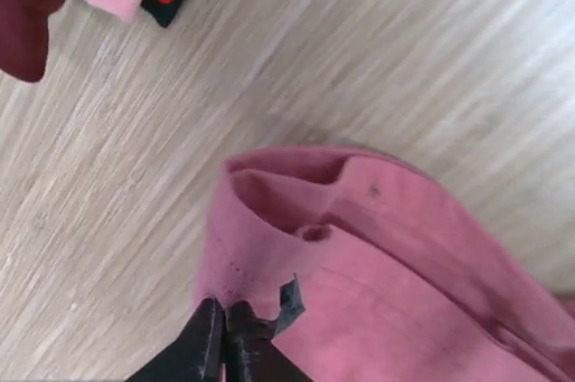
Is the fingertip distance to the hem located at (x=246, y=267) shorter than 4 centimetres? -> yes
